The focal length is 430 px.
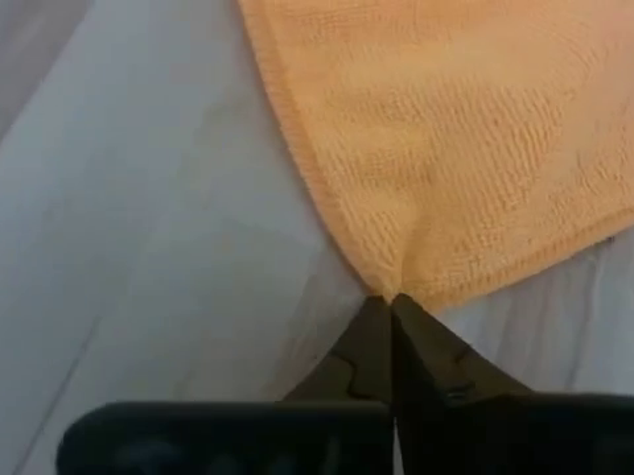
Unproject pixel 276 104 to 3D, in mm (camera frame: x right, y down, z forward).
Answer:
(-10, -33, 107)

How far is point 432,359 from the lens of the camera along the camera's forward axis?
0.069 metres

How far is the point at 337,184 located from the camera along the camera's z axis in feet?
0.339

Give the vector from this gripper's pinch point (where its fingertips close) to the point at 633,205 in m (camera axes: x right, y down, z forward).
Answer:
(0.068, -0.028, 0.000)

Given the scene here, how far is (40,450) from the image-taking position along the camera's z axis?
8.8 centimetres

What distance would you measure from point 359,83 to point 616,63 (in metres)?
0.075

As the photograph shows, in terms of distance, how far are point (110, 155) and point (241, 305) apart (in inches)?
1.81

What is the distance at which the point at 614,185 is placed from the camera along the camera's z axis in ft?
0.360

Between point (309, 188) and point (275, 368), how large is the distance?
0.042 meters

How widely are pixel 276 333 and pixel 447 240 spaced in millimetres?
46

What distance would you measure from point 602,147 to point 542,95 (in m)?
0.022

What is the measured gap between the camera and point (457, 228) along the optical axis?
10.4 cm

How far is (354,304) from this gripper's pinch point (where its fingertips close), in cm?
1.3

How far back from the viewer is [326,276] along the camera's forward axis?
0.099 metres

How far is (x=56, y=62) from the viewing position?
4.11 inches

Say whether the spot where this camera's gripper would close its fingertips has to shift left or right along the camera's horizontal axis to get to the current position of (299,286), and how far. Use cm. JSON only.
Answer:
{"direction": "left", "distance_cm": 2.0}

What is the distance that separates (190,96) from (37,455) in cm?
8.4

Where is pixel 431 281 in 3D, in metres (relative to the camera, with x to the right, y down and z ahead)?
(0.027, 0.011, 0.101)

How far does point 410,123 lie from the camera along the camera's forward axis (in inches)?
4.26

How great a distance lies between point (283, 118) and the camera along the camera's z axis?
107 millimetres

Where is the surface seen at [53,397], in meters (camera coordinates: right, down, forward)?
(-0.054, 0.033, 0.090)
